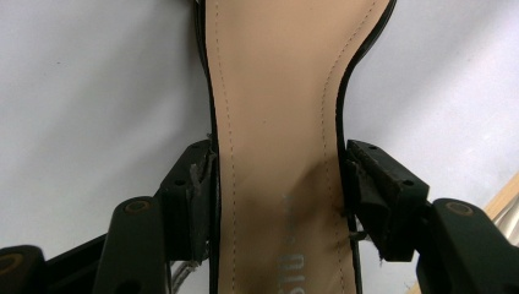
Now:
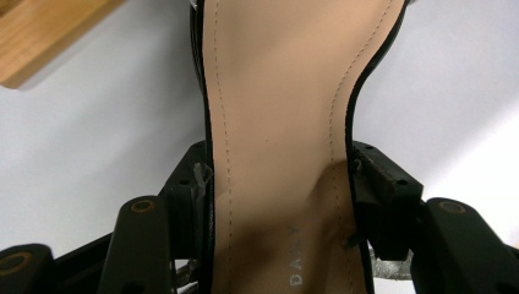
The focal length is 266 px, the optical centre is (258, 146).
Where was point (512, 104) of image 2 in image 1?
[488, 19]
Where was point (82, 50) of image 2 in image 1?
out of view
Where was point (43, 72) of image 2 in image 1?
out of view
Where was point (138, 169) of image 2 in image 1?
[66, 154]
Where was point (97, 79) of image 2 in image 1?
out of view
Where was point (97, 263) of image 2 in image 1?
on the gripper
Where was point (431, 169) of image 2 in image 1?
[400, 108]
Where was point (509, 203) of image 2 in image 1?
[495, 135]
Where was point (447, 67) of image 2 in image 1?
out of view
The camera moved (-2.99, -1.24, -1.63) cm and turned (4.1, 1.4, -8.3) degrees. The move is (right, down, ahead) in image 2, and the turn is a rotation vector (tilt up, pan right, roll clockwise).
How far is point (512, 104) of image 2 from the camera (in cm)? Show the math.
In image 1: (488, 19)
Lens distortion: small
With the camera's turn undone = (488, 19) rotated by (-4.1, -1.4, 8.3) degrees = (485, 76)
Disparity in y = 76 - 104 = -28 px
Pixels from centre = 76 - 146 = -70 px
Depth = (focal length * move down - pixels from centre * move ahead) / disparity = (266 * (-1.24) - (-70) * (-1.63)) / (-28) = (-329.84 - 114.1) / (-28) = -443.94 / (-28) = 15.9 cm
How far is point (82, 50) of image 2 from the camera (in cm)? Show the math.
In image 1: out of view, so can't triangulate
Depth ≈ 12.6 cm
